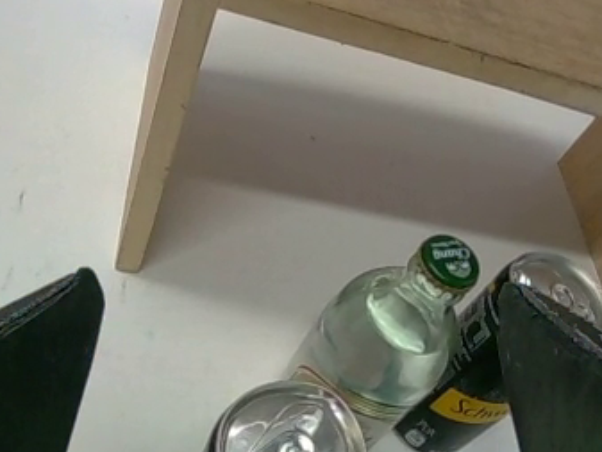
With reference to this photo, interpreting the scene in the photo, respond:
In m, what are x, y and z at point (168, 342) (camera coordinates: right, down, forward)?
(-0.077, 0.068, 0.414)

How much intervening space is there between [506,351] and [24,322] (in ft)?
0.299

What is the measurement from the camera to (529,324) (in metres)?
0.126

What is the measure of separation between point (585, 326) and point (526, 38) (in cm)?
25.0

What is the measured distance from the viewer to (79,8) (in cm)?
56.4

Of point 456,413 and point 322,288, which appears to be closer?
point 456,413

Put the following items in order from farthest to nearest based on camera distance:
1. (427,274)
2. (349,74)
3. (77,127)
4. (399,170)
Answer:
(349,74), (399,170), (77,127), (427,274)

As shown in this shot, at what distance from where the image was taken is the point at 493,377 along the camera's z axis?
0.347 m

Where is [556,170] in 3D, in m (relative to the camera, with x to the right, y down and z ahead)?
(0.240, -0.052, 0.648)

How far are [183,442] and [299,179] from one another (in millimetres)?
220

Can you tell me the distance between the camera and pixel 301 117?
571mm

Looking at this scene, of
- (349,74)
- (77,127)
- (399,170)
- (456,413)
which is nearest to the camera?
(456,413)

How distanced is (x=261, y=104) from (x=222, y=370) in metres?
0.237

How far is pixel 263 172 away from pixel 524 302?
0.400 metres

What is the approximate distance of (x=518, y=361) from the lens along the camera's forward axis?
0.132m

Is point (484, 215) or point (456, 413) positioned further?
point (484, 215)

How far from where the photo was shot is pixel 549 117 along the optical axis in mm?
700

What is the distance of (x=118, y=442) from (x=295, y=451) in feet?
0.534

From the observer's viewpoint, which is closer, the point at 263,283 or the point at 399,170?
the point at 263,283

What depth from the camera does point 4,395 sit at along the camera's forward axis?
0.108 metres

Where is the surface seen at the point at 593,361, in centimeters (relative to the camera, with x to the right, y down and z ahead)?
(4.1, 1.9, 9.7)

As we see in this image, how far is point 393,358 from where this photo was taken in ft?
1.023

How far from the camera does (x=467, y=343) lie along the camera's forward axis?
35.5 cm
